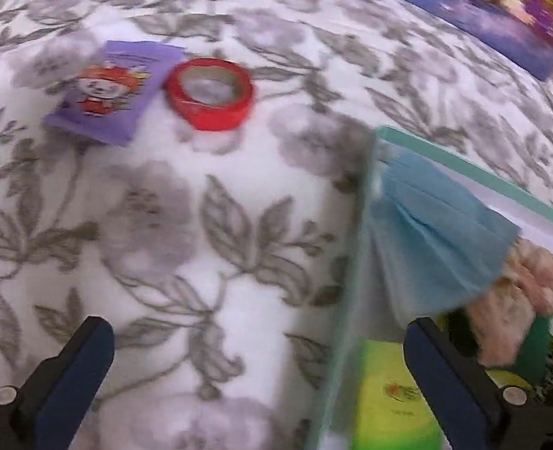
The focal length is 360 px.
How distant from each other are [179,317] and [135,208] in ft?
0.214

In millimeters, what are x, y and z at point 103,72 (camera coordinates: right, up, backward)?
(-105, 94, -185)

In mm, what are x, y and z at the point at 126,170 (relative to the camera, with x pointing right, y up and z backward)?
(-88, 32, -194)

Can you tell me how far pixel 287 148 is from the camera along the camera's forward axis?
0.729ft

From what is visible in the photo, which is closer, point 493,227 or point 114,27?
point 493,227

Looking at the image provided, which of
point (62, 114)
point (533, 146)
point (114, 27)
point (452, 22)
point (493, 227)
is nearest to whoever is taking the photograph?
point (493, 227)

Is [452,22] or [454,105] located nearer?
[454,105]

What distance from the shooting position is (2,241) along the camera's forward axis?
0.527 feet

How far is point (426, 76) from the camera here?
11.07 inches

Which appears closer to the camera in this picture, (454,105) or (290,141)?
(290,141)

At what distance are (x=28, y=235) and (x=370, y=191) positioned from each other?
19.4cm

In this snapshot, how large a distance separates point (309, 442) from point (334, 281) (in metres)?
0.089

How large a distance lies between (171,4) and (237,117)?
0.476 ft

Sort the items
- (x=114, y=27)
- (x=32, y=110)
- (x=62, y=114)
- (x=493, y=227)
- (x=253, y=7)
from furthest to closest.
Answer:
(x=253, y=7)
(x=114, y=27)
(x=32, y=110)
(x=62, y=114)
(x=493, y=227)

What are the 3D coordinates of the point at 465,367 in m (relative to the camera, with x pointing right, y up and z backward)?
(0.051, -0.038, -0.080)

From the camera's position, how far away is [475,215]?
0.160 meters

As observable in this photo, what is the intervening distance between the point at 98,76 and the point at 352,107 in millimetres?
176

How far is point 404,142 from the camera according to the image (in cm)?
21.6

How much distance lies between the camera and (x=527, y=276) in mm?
163

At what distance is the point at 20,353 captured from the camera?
143 mm

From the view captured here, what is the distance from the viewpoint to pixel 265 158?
0.216 m

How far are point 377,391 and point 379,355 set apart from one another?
0.018 meters

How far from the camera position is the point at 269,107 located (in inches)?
9.13
